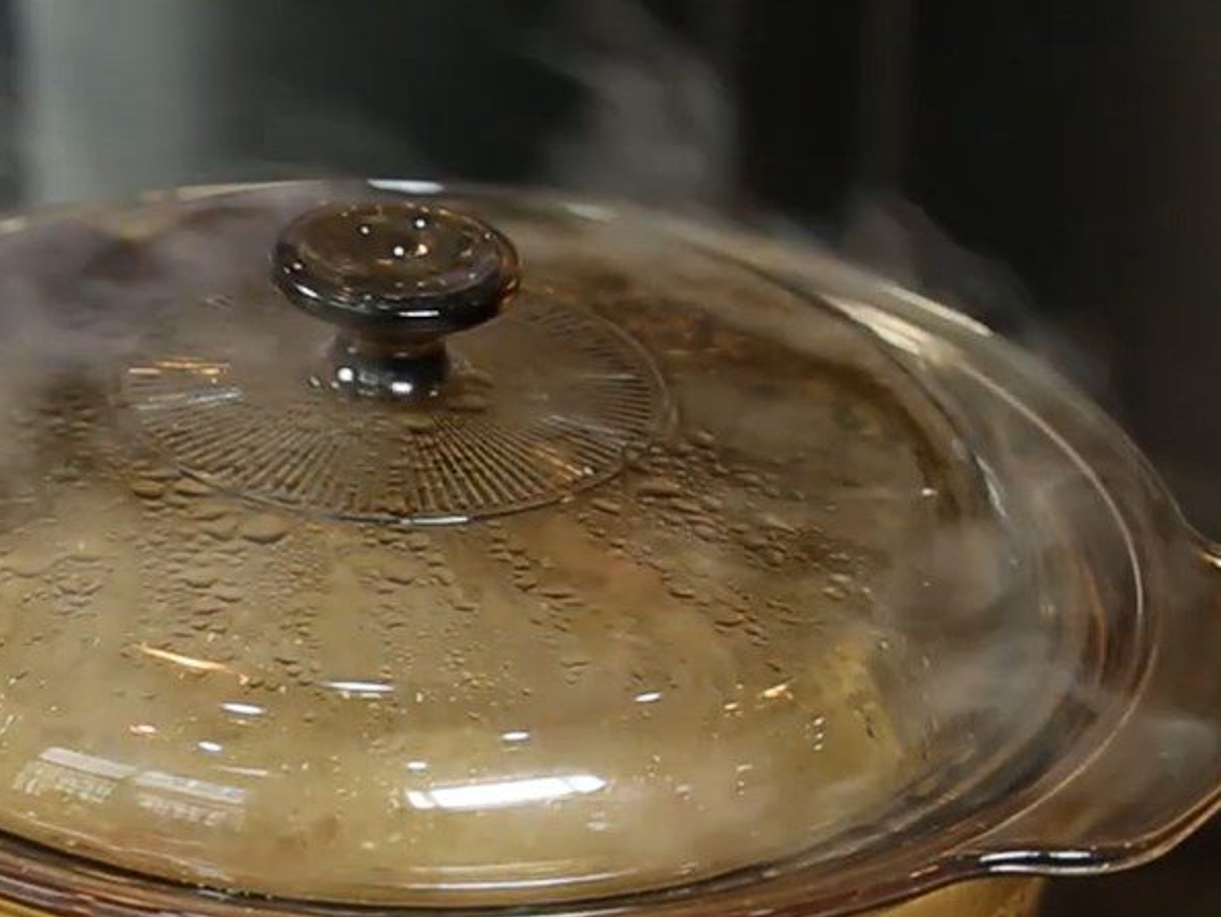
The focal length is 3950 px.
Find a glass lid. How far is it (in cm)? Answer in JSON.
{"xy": [377, 556], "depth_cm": 66.8}
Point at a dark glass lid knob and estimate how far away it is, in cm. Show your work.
Pixel: (395, 286)
Edge pixels: (274, 278), (512, 292)
Span in the image = √((512 − 274)² + (292 − 278)²) = 238 px
True span ≈ 4.2 cm
Distance = focal length × true span ÷ span in the image = 3950 × 4.2 ÷ 238 = 69.7 cm
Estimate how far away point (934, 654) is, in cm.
68.5
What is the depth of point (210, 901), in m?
0.633
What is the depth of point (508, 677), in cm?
65.6
